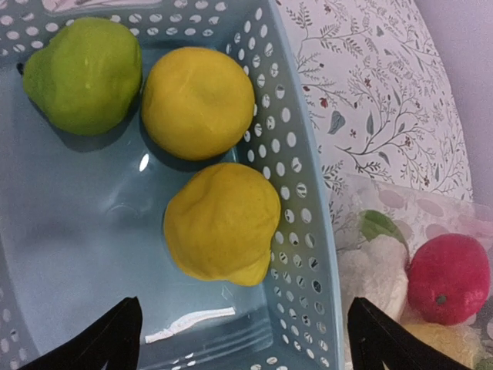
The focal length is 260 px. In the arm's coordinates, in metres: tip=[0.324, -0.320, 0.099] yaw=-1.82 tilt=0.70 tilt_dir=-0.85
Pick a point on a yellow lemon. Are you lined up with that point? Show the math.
Yellow lemon: at (221, 220)
Going straight down, the gripper lands at: (205, 282)
Error right in the picture ≈ 0.004 m
Error up in the picture ≈ 0.036 m
Picture right, in the arm's axes = (cos(yaw), sin(yaw)) = (cos(-1.82), sin(-1.82)) = (-0.247, -0.969)
Picture up, in the arm's axes = (-sin(yaw), cos(yaw)) = (0.969, -0.247)
Move = error right × picture right + error up × picture up = 0.004 × (-0.247, -0.969) + 0.036 × (0.969, -0.247) = (0.034, -0.013) m
Target = tip + move = (0.324, -0.320) + (0.034, -0.013) = (0.358, -0.333) m
Distance to move = √(0.034² + (-0.013)²) = 0.036 m
Lined up (within 0.02 m)? 0.036 ≥ 0.02, so no
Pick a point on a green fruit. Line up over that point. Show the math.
Green fruit: at (82, 80)
Going straight down, the gripper lands at: (205, 282)
Error right in the picture ≈ -0.072 m
Error up in the picture ≈ 0.104 m
Picture right, in the arm's axes = (cos(yaw), sin(yaw)) = (cos(-1.82), sin(-1.82)) = (-0.247, -0.969)
Picture up, in the arm's axes = (-sin(yaw), cos(yaw)) = (0.969, -0.247)
Move = error right × picture right + error up × picture up = -0.072 × (-0.247, -0.969) + 0.104 × (0.969, -0.247) = (0.119, 0.044) m
Target = tip + move = (0.324, -0.320) + (0.119, 0.044) = (0.443, -0.276) m
Distance to move = √(0.119² + 0.044²) = 0.127 m
Lined up before moving (within 0.02 m)? 0.127 ≥ 0.02, so no
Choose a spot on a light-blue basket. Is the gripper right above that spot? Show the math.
Light-blue basket: at (85, 200)
Going straight down, the gripper lands at: (205, 282)
Error right in the picture ≈ -0.073 m
Error up in the picture ≈ 0.045 m
Picture right, in the arm's axes = (cos(yaw), sin(yaw)) = (cos(-1.82), sin(-1.82)) = (-0.247, -0.969)
Picture up, in the arm's axes = (-sin(yaw), cos(yaw)) = (0.969, -0.247)
Move = error right × picture right + error up × picture up = -0.073 × (-0.247, -0.969) + 0.045 × (0.969, -0.247) = (0.062, 0.060) m
Target = tip + move = (0.324, -0.320) + (0.062, 0.060) = (0.386, -0.260) m
Distance to move = √(0.062² + 0.060²) = 0.086 m
Lined up (within 0.02 m)? 0.086 ≥ 0.02, so no
